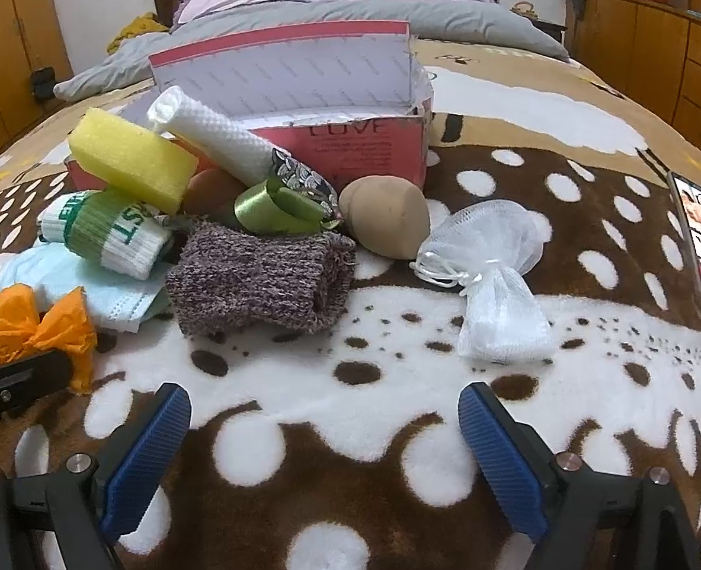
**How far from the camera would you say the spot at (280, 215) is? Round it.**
15 centimeters.

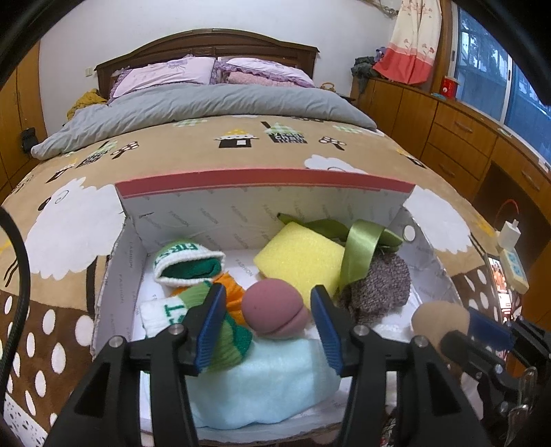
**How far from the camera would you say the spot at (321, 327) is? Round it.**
9 centimeters.

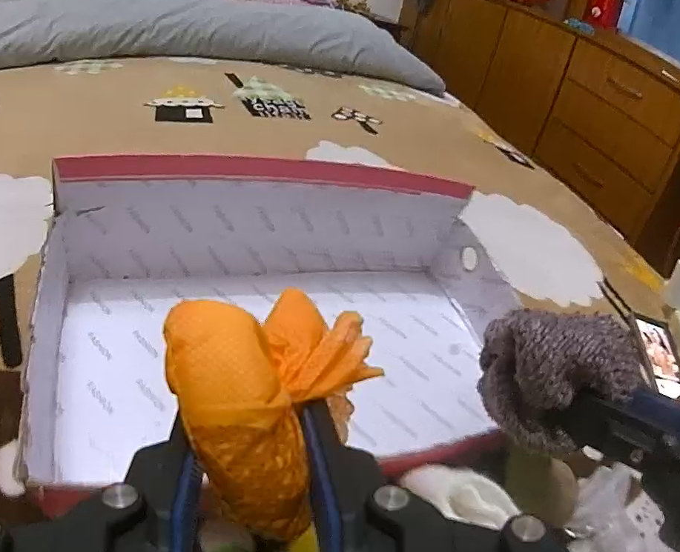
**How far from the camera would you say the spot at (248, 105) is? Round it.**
63 centimeters.

